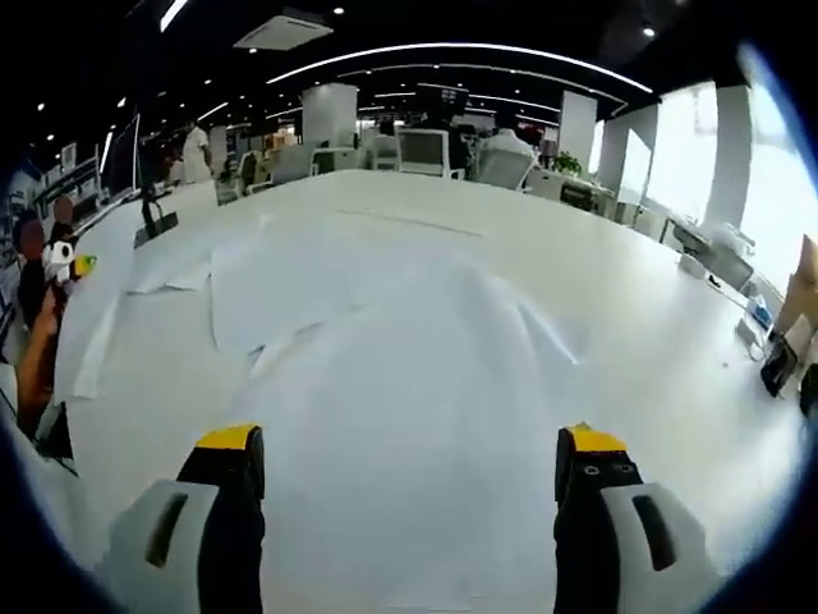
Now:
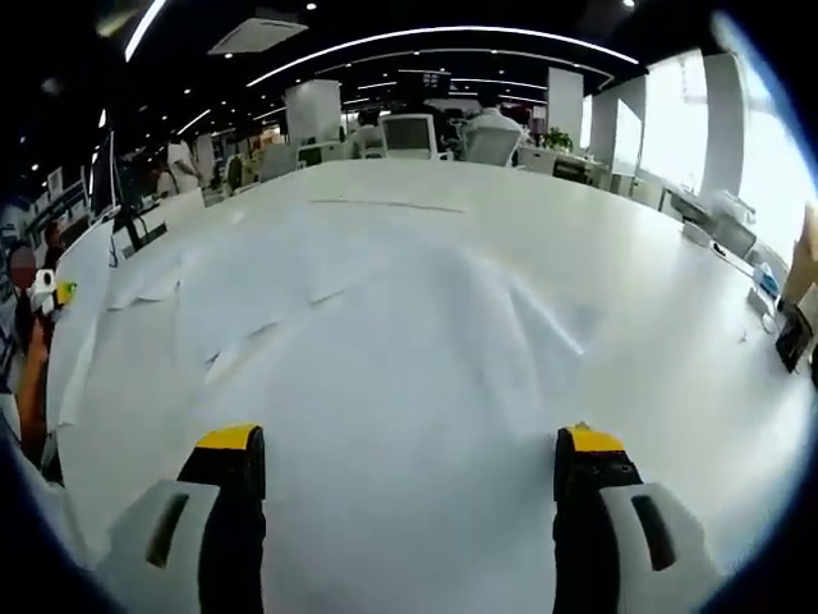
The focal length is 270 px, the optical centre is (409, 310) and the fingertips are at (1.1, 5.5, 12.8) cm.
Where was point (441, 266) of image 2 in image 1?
[459, 283]
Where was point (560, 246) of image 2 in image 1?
[566, 271]
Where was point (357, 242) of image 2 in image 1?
[383, 255]
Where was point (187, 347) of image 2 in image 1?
[224, 339]
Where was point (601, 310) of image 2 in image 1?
[598, 329]
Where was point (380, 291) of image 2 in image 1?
[404, 302]
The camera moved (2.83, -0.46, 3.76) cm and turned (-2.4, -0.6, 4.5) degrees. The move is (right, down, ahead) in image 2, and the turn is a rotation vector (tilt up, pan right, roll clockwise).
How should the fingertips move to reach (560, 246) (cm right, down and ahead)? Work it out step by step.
Match in image 1: (566, 271)
Lens distortion: too large to triangulate
Estimated depth ≈ 28.1 cm
Right of the camera ≈ 18.1 cm
Down from the camera ≈ -7.8 cm
Offset = (right, down, depth) - fingertips = (18.1, -7.8, 28.1) - (1.1, 5.5, 12.8) = (17.0, -13.3, 15.3) cm
If I closed now, would that point be between the fingertips? no
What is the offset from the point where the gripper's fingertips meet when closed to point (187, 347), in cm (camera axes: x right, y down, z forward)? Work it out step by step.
Match in image 1: (224, 339)
Lens distortion: too large to triangulate
Estimated depth ≈ 16.3 cm
Right of the camera ≈ -18.2 cm
Down from the camera ≈ 3.0 cm
Offset = (right, down, depth) - fingertips = (-18.2, 3.0, 16.3) - (1.1, 5.5, 12.8) = (-19.3, -2.5, 3.5) cm
If I closed now, would that point be between the fingertips? no
